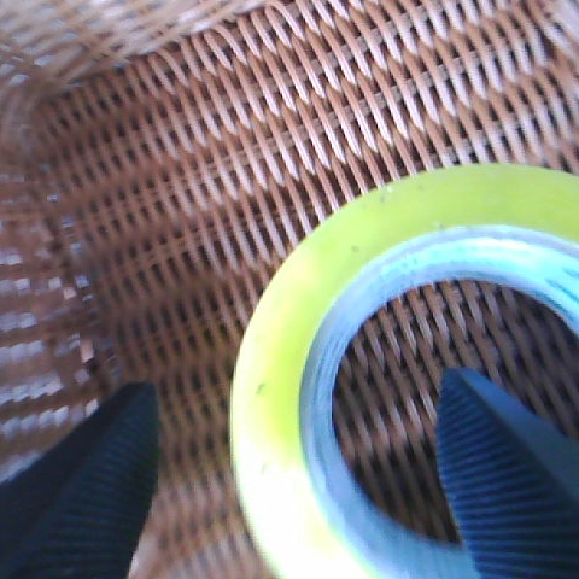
side-to-side offset of the brown wicker basket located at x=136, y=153 from fingertips
Give it in inches.

Left 2.3 inches.

